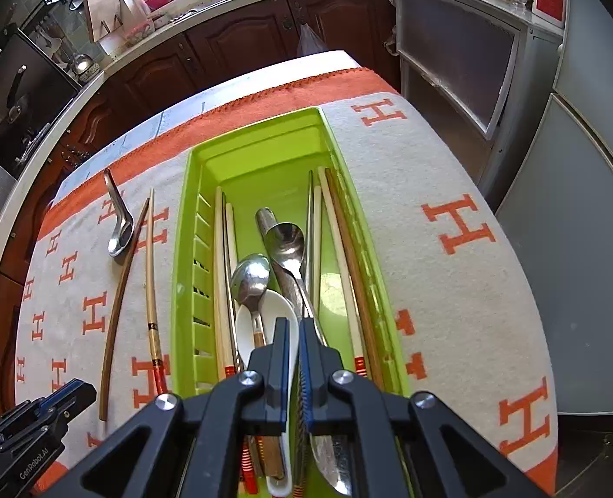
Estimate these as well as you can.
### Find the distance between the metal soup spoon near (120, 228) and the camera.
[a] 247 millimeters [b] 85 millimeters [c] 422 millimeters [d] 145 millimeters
[a] 247 millimeters

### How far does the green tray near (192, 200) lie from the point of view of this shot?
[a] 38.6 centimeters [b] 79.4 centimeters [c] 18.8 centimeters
[c] 18.8 centimeters

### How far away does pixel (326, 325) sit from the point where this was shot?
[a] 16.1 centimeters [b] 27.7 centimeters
[a] 16.1 centimeters

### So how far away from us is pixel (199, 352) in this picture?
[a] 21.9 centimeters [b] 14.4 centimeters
[b] 14.4 centimeters

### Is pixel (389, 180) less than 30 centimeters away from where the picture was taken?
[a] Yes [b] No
[a] Yes

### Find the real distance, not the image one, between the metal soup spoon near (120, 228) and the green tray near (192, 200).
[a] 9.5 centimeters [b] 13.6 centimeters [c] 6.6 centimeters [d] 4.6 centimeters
[b] 13.6 centimeters

